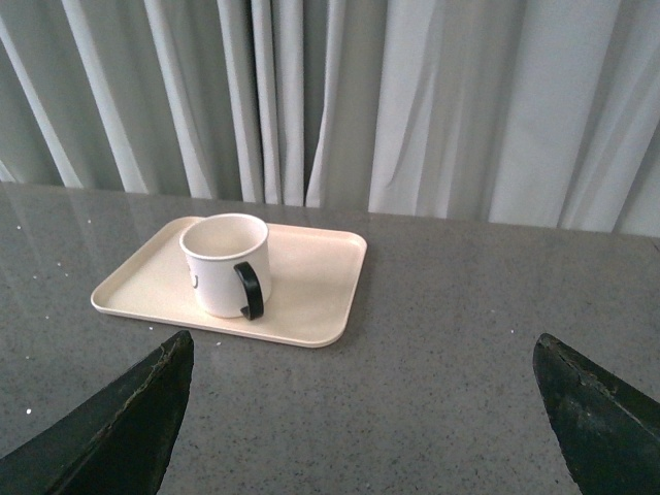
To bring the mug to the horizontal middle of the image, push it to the right.
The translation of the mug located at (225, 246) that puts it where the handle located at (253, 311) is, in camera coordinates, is 4.6 centimetres to the right, 6.8 centimetres down and 6.9 centimetres back.
